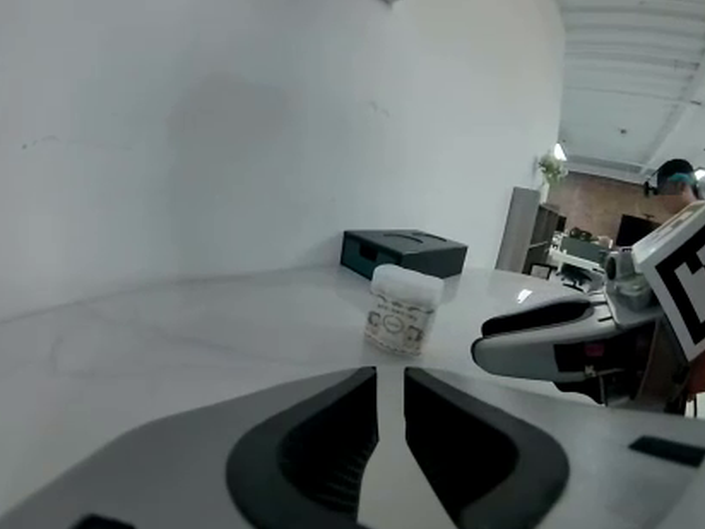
Edge to edge, the container spans 2.4 inches.
